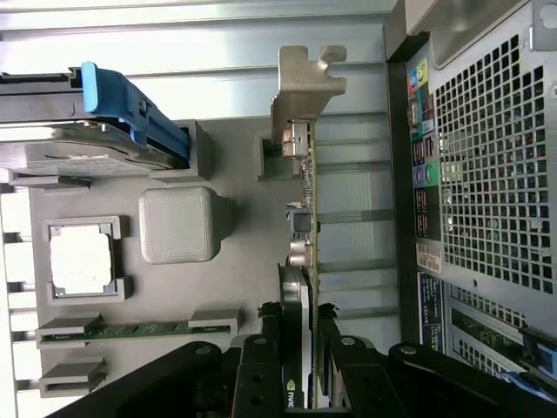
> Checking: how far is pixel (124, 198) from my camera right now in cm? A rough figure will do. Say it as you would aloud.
Twenty-seven centimetres
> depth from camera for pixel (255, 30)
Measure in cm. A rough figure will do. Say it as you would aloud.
Twenty-seven centimetres
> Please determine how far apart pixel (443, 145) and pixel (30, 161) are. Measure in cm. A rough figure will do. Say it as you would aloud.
Twenty-three centimetres
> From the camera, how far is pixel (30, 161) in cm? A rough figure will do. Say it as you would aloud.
Seventeen centimetres
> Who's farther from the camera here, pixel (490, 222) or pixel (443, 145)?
Pixel (443, 145)
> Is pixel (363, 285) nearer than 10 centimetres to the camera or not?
No
